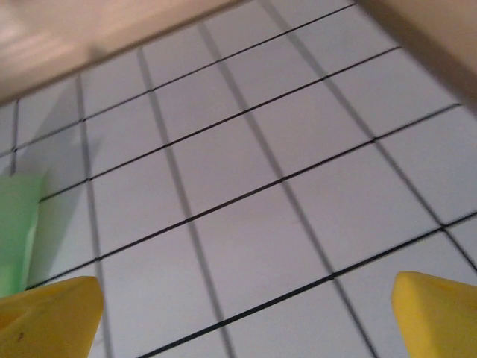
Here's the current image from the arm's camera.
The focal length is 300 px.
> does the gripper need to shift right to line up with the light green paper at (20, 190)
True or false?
false
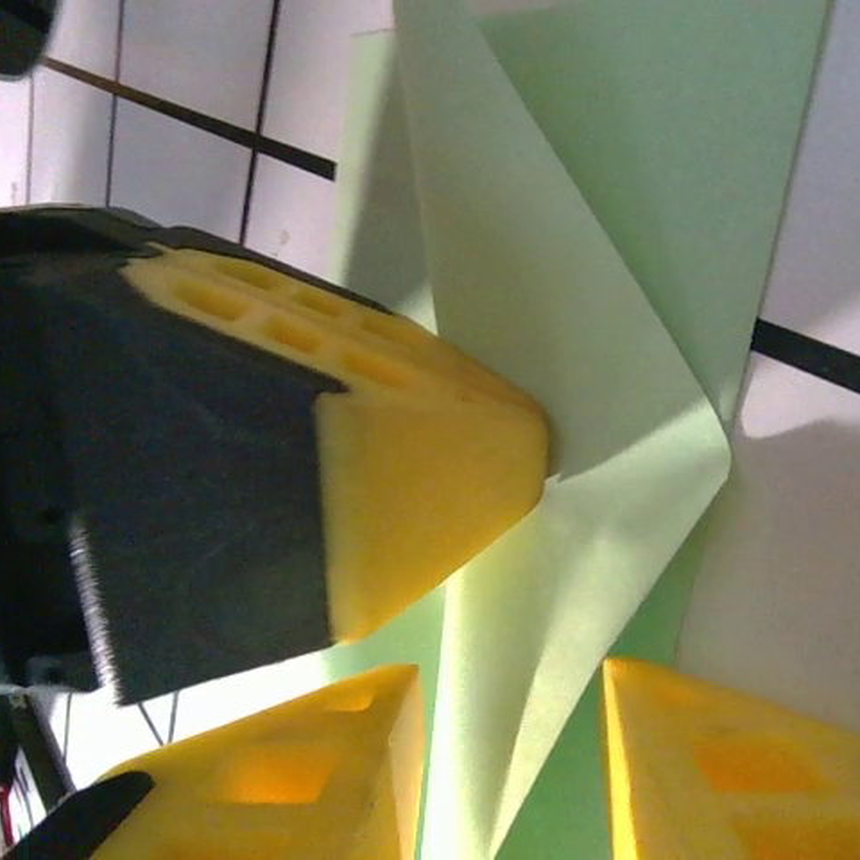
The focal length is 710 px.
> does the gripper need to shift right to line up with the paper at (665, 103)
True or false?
true
